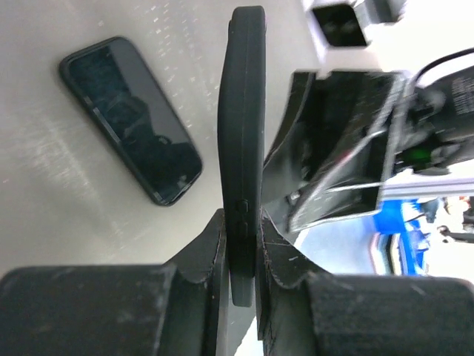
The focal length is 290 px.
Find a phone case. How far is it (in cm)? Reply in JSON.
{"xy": [243, 110], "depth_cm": 7.7}
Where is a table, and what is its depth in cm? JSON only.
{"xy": [44, 208], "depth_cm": 20.6}
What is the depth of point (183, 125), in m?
0.300
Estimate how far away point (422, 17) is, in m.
0.577
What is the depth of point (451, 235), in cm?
122.0
